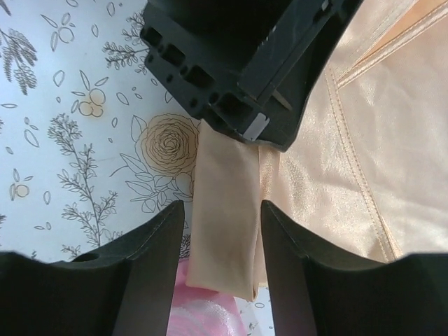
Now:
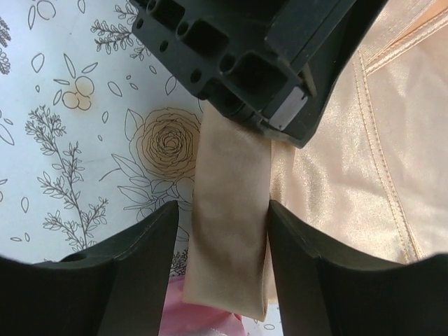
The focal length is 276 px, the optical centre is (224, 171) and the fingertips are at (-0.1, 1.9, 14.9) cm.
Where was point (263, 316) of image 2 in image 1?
[254, 297]
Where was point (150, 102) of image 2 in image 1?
[152, 109]
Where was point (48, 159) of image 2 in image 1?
[67, 158]
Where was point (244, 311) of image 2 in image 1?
[238, 293]
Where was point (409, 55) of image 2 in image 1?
[375, 71]
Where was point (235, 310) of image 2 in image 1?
[230, 292]
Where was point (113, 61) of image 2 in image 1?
[121, 75]
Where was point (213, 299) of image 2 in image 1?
[211, 282]
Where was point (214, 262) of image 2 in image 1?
[213, 251]
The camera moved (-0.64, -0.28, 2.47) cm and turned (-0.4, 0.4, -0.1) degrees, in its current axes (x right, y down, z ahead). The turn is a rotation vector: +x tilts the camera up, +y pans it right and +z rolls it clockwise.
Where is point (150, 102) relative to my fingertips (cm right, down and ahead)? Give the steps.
Same point in image 1: (152, 109)
Lens distortion: small
Corrected for the turn = (152, 109) rotated by (0.4, -0.4, 0.1) degrees = (150, 107)
Shift in y = 107 - 102 = 5 px, too small to triangulate
Depth by eye ≈ 14.2 cm
Right of the camera = (x - centre x) * depth / focal length = (150 - 224) * 14.2 / 276 = -3.8 cm
Down from the camera = (y - centre y) * depth / focal length = (102 - 171) * 14.2 / 276 = -3.5 cm
Offset = (right, down, depth) - fingertips = (-3.8, -3.5, 14.2) - (-0.1, 1.9, 14.9) = (-3.7, -5.4, -0.7) cm
Would closing now pinch that exact spot? no
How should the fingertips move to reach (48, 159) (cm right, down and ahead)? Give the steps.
Same point in image 1: (67, 158)
Lens distortion: small
Corrected for the turn = (67, 158) rotated by (0.4, -0.4, 0.1) degrees = (64, 156)
Shift in x = 64 - 48 = 16 px
Pixels from centre = 64 - 224 = -160 px
Depth = (focal length * move right - pixels from centre * move ahead) / shift = (276 * (-0.64) - (-160) * 2.47) / 16 = (-176.64 - (-395.2)) / 16 = 218.56 / 16 = 13.7 cm
Right of the camera = (x - centre x) * depth / focal length = (48 - 224) * 13.7 / 276 = -8.7 cm
Down from the camera = (y - centre y) * depth / focal length = (159 - 171) * 13.7 / 276 = -0.6 cm
Offset = (right, down, depth) - fingertips = (-8.7, -0.6, 13.7) - (-0.1, 1.9, 14.9) = (-8.6, -2.5, -1.2) cm
Would closing now pinch that exact spot? no
